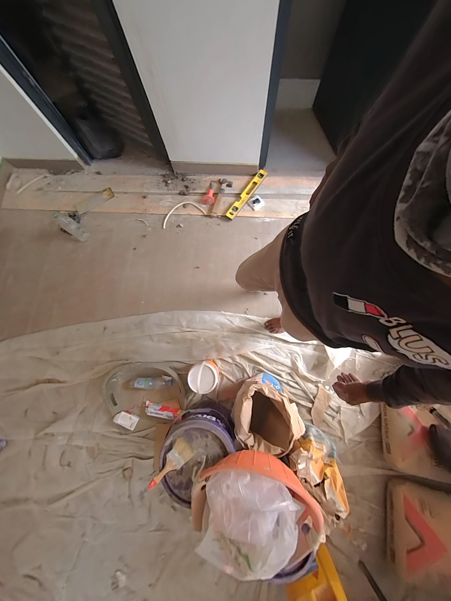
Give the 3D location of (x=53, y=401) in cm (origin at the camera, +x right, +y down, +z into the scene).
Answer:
(-101.1, 59.6, 121.5)

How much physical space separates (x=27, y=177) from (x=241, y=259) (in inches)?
66.50

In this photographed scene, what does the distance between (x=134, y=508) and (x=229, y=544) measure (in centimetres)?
74.9

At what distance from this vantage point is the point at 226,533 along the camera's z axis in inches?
23.54

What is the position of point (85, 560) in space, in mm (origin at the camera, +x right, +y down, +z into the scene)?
(-719, 1334, 1057)

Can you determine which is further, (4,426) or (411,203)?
(4,426)

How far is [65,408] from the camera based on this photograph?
1210 mm

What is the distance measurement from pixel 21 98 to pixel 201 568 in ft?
8.676

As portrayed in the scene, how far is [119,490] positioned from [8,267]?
1.591 metres

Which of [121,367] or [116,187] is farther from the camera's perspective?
[116,187]

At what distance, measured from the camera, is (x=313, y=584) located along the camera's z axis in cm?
85.0

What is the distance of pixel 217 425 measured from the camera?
0.886 meters

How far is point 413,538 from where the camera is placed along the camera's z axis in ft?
3.053

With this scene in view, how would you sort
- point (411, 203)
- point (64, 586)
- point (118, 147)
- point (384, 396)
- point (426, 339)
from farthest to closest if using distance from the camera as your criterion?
point (118, 147) > point (64, 586) > point (384, 396) > point (426, 339) > point (411, 203)

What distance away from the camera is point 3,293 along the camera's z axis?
4.551ft

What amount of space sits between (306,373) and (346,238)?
1.142 metres

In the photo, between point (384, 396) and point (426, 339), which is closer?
point (426, 339)

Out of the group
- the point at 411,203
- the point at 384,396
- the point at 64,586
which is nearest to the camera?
the point at 411,203

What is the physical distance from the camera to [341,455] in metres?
1.084

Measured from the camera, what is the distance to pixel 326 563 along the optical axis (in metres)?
0.861

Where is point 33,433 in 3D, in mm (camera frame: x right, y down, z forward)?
(-1108, 769, 1190)

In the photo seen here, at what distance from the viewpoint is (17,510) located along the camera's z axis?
1.108m

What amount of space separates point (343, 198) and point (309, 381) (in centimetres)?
119.0
